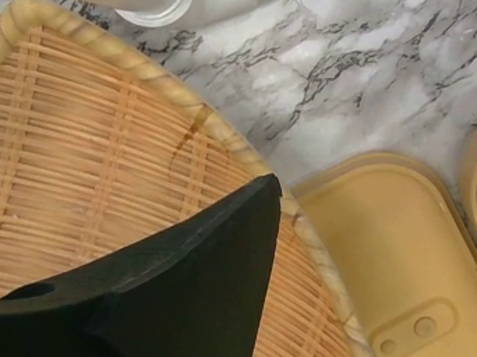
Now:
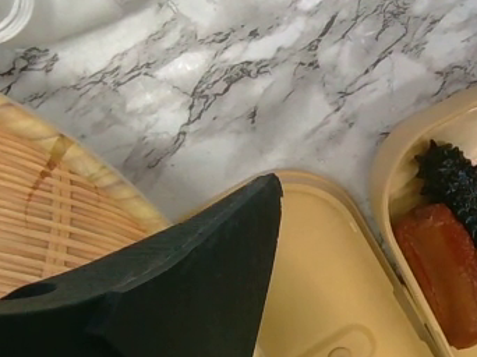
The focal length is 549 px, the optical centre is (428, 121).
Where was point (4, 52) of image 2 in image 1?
[162, 32]
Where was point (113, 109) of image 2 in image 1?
[242, 86]
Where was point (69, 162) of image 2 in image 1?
[208, 127]
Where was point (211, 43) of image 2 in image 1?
[327, 33]
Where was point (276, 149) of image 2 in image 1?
[376, 132]
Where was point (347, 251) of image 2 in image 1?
[434, 230]
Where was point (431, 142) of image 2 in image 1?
out of view
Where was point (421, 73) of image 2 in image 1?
out of view
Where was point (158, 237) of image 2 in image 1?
on the gripper
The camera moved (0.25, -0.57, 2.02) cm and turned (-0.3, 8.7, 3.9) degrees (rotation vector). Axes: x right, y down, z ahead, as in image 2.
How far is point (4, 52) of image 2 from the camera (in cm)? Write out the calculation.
Match in image 1: (162, 32)
Lens distortion: too large to triangulate
Depth ≈ 21.3 cm
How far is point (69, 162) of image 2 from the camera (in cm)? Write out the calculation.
Match in image 1: (208, 127)
Lens distortion: too large to triangulate
Depth ≈ 19.4 cm
